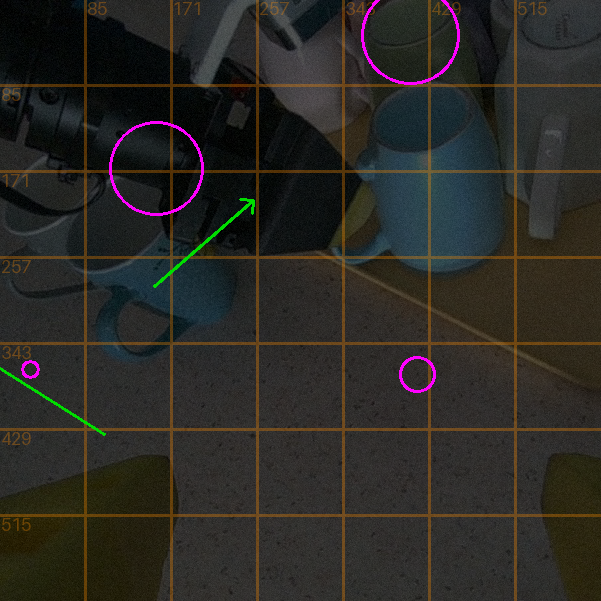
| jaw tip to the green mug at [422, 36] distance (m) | 0.297 |
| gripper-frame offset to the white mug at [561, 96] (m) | right: 0.113, up: 0.041, forward: 0.233 |
